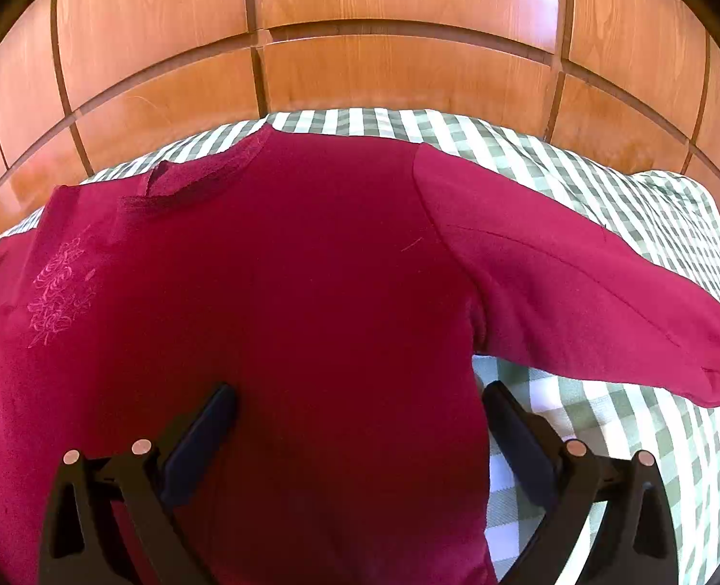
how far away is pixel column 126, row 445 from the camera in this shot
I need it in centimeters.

roughly 8.8 cm

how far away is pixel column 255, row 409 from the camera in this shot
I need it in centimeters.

roughly 10.0 cm

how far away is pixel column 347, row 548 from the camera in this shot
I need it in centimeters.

roughly 6.8 cm

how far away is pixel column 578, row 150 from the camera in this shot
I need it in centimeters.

roughly 32.9 cm

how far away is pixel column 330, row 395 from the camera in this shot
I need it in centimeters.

roughly 10.2 cm

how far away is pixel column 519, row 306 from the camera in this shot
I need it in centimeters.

roughly 12.1 cm

